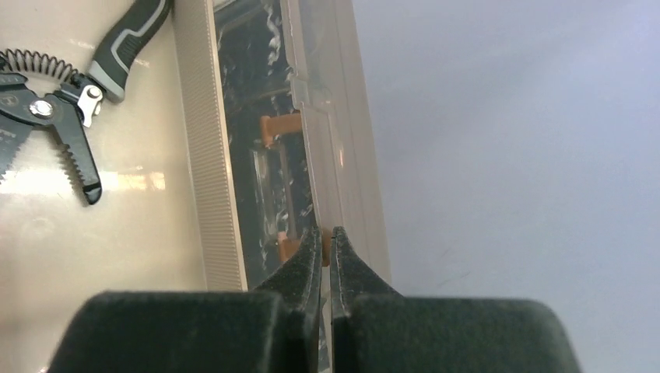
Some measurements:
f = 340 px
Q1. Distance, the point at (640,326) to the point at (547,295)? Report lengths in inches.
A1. Roughly 3.9 inches in a straight line.

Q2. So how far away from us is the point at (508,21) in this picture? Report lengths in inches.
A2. Maybe 19.2 inches.

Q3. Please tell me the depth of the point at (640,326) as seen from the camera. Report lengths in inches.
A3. 16.0 inches.

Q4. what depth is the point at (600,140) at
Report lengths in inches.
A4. 16.7 inches, roughly.

